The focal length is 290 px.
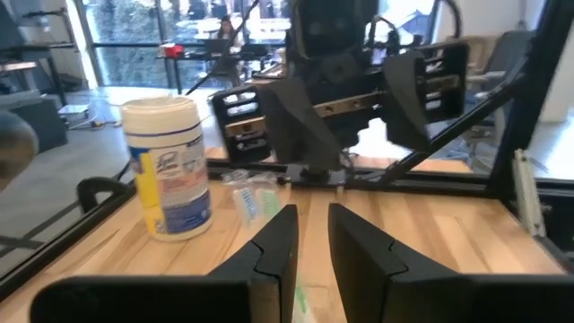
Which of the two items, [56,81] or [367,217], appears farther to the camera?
[56,81]

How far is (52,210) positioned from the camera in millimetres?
2018

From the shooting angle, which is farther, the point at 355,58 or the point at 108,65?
the point at 108,65

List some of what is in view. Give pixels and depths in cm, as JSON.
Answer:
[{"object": "blue label", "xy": [169, 170], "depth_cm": 41.3}]

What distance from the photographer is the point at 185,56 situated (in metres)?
4.179

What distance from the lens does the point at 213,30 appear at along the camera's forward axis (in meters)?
4.448

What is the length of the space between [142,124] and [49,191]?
252.2cm

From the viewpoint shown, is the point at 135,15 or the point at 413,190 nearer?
the point at 413,190

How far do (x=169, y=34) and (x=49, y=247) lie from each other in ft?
16.113

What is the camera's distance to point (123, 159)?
9.231ft

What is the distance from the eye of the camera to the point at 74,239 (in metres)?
0.463

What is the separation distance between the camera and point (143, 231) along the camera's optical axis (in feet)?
1.598

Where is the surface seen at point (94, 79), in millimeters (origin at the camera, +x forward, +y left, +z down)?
(4836, 3263, -1427)

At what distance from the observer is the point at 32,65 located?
2973 millimetres

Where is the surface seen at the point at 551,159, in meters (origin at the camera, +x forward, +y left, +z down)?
(2.893, -2.641, -0.051)

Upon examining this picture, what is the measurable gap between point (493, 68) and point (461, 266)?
2994 mm

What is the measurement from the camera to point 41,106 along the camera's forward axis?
2.901m

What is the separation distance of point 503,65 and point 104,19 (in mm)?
5444
